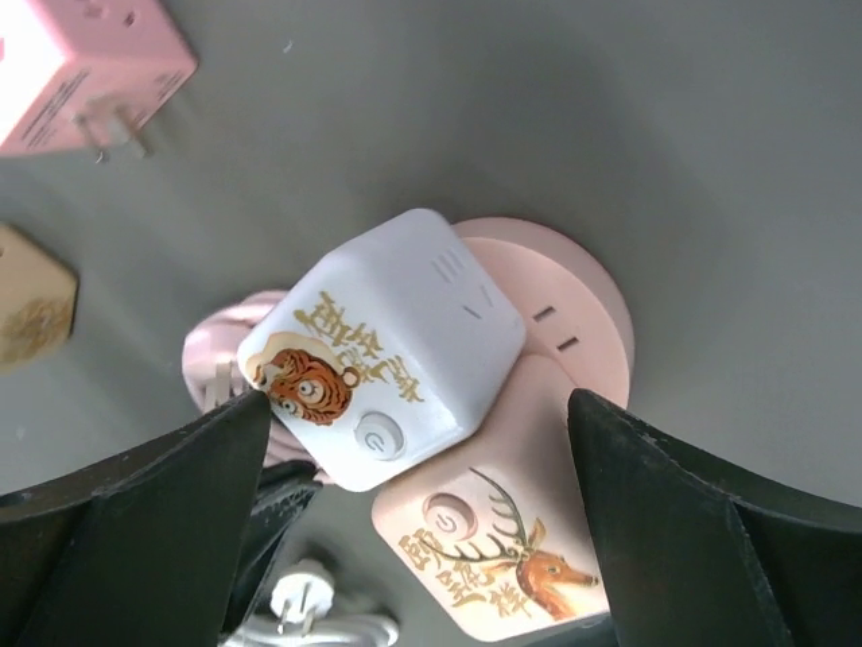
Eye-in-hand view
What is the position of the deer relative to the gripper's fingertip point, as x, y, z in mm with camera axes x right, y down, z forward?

(31, 41, -17)

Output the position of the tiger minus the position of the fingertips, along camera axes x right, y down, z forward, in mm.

(-31, -6, -11)

